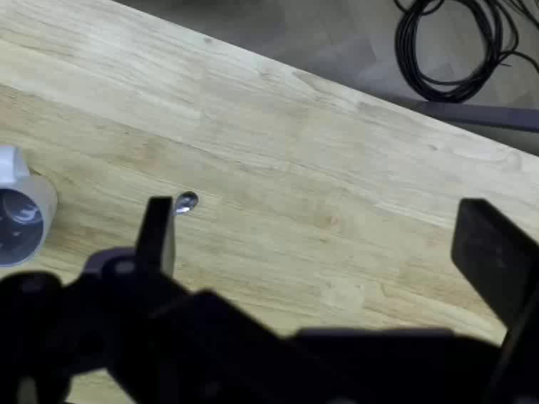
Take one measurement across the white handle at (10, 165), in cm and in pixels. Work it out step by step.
Physical size ≈ 4.1 cm
Endpoints: (6, 144), (15, 182)
Size in the image = √((15 - 6)² + (182 - 144)²) = 39 px
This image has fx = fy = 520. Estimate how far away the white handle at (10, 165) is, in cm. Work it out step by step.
Depth = focal length · physical size / size in the image = 520 · 4.1 / 39 = 54.7 cm
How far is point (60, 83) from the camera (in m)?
0.64
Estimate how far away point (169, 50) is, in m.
0.65
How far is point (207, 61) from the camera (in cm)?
65.5
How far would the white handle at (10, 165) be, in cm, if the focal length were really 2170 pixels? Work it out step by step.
Depth = focal length · physical size / size in the image = 2170 · 4.1 / 39 = 228.1 cm
